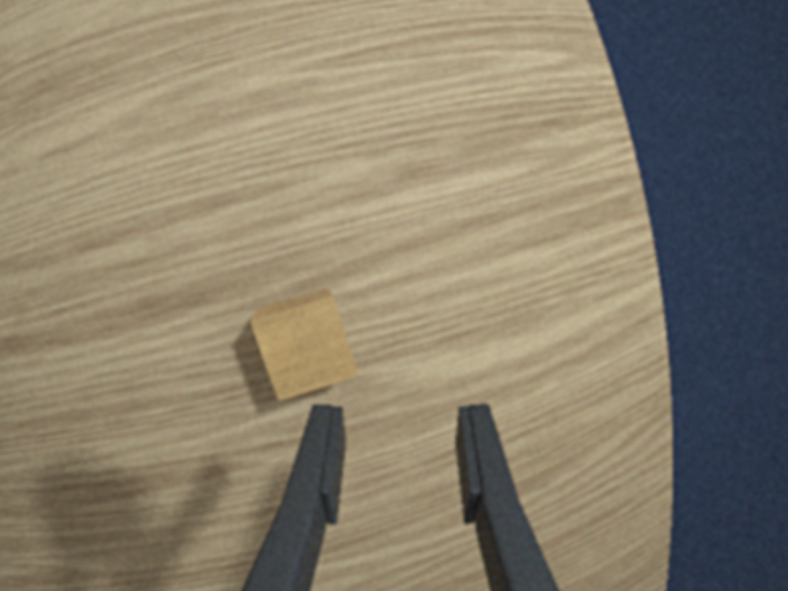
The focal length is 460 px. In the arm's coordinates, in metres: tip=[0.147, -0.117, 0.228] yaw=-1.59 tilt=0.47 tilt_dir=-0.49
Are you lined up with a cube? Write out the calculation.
Cube: at (303, 344)
Where the gripper would land: (340, 323)
Offset right in the image ≈ -0.020 m
Offset up in the image ≈ -0.002 m
Image right, in the arm's axes = (cos(yaw), sin(yaw)) = (cos(-1.59), sin(-1.59)) = (-0.019, -1.000)
Image up, in the arm's axes = (-sin(yaw), cos(yaw)) = (1.000, -0.019)
Move = offset right × image right + offset up × image up = -0.020 × (-0.019, -1.000) + (-0.002) × (1.000, -0.019) = (-0.002, 0.020) m
Goal = tip + move = (0.147, -0.117) + (-0.002, 0.020) = (0.145, -0.097) m
Length of the move = √((-0.002)² + 0.020²) = 0.02010 m
Lined up (within 0.02 m)? 0.02010 ≥ 0.02, so no
